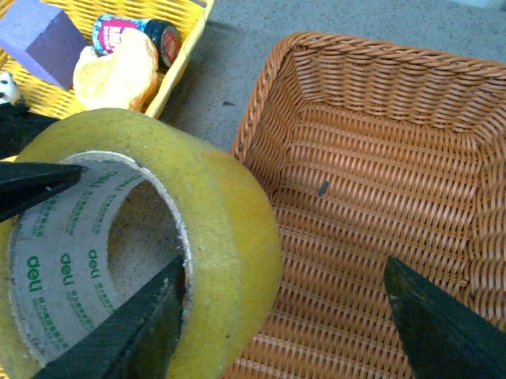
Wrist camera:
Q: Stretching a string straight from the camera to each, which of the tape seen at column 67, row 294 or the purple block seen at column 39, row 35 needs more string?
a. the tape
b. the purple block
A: b
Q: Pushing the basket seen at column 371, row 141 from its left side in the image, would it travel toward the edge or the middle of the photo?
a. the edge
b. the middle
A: a
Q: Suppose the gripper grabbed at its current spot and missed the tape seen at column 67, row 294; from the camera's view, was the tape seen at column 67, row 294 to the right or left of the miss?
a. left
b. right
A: a
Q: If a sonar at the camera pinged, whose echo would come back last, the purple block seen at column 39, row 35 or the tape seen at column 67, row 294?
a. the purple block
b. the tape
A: a
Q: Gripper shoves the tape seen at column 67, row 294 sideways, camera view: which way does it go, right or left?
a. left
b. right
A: a
